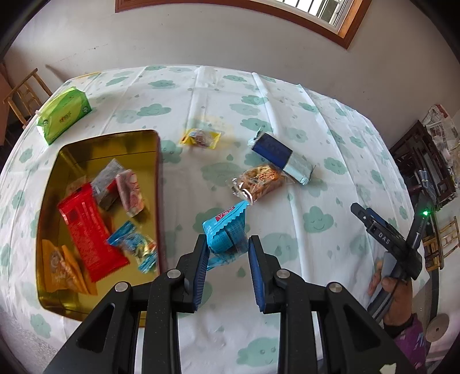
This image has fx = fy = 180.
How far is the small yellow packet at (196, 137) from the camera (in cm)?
27.8
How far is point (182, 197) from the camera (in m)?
0.23
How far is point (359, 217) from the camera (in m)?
0.23
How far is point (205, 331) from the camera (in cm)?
15.7
